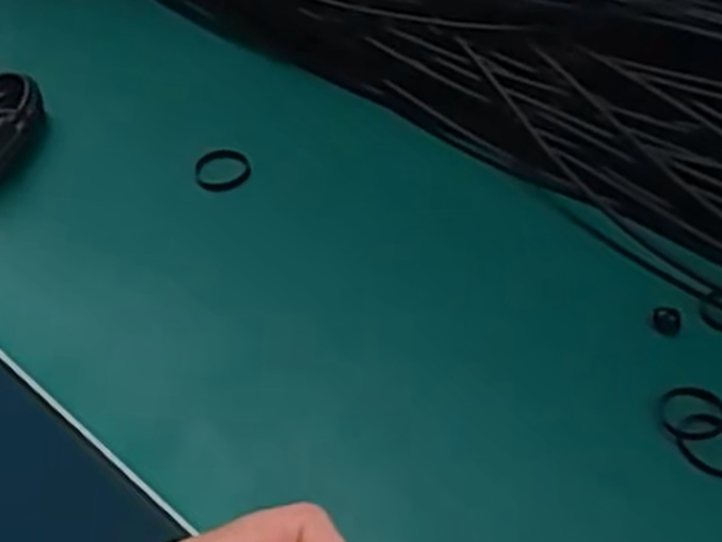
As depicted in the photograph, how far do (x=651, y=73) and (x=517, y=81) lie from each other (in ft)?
0.210

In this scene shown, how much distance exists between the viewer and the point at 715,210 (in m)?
0.442

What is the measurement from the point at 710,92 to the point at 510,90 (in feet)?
0.305

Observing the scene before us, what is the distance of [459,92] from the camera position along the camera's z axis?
482 millimetres

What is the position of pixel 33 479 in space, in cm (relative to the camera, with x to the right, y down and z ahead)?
(-28.6, 18.2, 85.5)

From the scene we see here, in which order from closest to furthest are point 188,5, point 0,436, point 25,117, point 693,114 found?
point 693,114 → point 25,117 → point 188,5 → point 0,436

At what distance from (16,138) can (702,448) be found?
34.8 cm

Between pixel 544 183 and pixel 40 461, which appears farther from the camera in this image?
pixel 40 461

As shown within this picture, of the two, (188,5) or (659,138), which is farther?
(188,5)

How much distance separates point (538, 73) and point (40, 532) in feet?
2.068

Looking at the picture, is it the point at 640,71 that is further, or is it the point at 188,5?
the point at 188,5

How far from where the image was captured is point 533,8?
1.536 feet

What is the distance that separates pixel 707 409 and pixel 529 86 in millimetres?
178

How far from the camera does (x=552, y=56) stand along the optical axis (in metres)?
0.471

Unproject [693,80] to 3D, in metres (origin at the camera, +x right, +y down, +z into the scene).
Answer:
(0.151, -0.086, 0.439)

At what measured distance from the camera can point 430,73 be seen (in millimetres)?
489

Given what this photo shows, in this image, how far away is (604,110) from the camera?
0.464m

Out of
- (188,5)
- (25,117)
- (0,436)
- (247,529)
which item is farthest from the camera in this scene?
(0,436)

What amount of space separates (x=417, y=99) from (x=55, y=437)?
1.659 feet

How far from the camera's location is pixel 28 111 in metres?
0.488

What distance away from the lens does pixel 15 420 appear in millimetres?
837

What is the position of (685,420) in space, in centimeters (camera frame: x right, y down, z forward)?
(12.8, 5.9, 38.5)

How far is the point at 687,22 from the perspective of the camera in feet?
1.452
